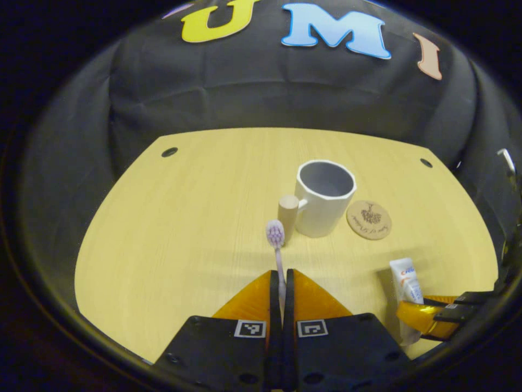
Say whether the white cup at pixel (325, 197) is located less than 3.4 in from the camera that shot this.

no

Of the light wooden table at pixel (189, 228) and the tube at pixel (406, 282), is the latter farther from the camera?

no

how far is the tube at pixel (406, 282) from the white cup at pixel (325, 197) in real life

~0.174 m

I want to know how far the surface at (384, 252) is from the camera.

~0.236 m

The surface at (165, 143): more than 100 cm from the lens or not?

no

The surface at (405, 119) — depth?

~0.454 m

